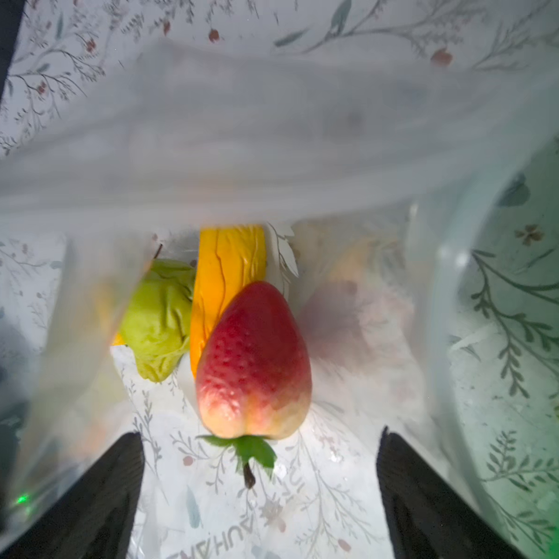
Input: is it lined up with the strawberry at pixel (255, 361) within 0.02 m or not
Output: yes
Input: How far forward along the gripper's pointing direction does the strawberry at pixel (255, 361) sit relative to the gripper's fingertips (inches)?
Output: 1.9 in
